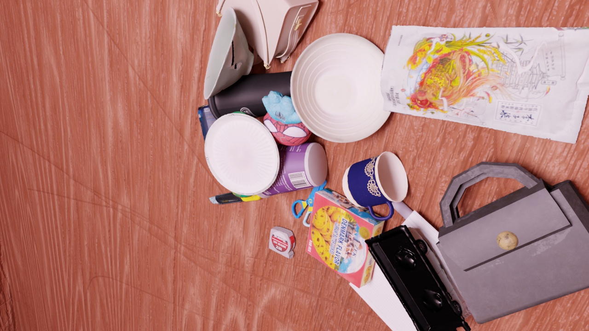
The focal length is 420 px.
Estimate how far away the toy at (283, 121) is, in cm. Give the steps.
Edge pixels: (270, 91), (301, 144)
True span ≈ 10.7 cm
Span in the image = √((301 - 270)² + (144 - 91)²) = 61 px
Depth = focal length × true span / span in the image = 420 × 10.7 / 61 = 73.7 cm
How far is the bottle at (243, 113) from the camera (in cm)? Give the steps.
Edge pixels: (238, 111), (241, 197)
True span ≈ 17.8 cm
Span in the image = √((241 - 238)² + (197 - 111)²) = 86 px
Depth = focal length × true span / span in the image = 420 × 17.8 / 86 = 86.9 cm
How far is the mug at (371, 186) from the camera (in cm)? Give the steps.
Edge pixels: (385, 151), (384, 220)
True span ≈ 11.8 cm
Span in the image = √((385 - 384)² + (220 - 151)²) = 69 px
Depth = focal length × true span / span in the image = 420 × 11.8 / 69 = 71.8 cm
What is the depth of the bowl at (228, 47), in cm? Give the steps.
Edge pixels: (231, 7), (206, 99)
True span ≈ 17.5 cm
Span in the image = √((231 - 206)² + (99 - 7)²) = 95 px
Depth = focal length × true span / span in the image = 420 × 17.5 / 95 = 77.4 cm
